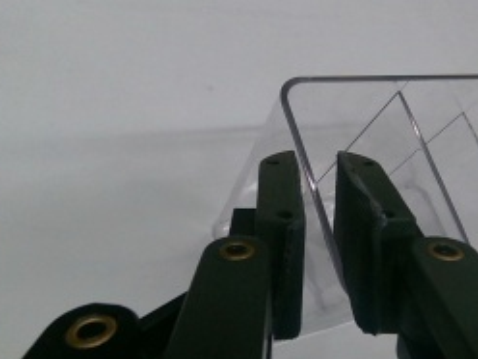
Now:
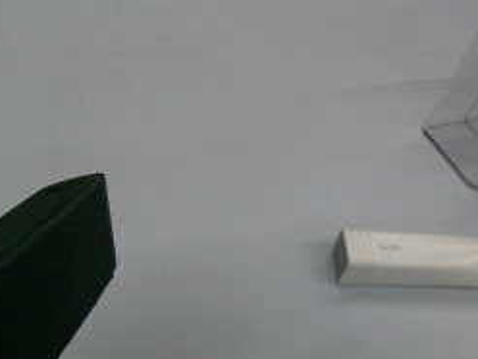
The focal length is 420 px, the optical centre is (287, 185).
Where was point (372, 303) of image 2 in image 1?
out of view
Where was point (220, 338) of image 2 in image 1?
out of view
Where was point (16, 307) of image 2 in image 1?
on the gripper
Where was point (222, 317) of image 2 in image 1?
out of view
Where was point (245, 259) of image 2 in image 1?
out of view
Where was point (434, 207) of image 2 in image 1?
out of view
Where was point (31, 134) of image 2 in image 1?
out of view
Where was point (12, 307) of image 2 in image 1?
on the gripper
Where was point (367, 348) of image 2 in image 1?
out of view
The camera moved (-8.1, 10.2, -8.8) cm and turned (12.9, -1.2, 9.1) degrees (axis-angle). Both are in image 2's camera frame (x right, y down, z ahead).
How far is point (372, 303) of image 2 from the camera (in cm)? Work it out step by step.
Match in image 1: out of view, so can't triangulate
Depth ≈ 19.1 cm
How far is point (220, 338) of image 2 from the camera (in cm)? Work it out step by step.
Match in image 1: out of view, so can't triangulate
Depth ≈ 16.6 cm
